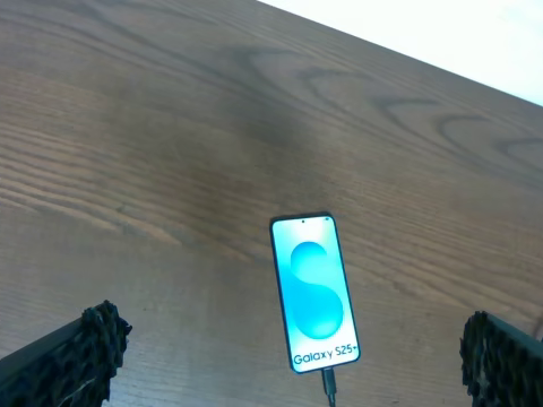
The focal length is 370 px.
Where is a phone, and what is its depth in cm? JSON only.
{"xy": [319, 323], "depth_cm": 37.9}
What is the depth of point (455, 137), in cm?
52.0
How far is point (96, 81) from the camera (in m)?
0.402
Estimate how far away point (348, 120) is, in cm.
47.8
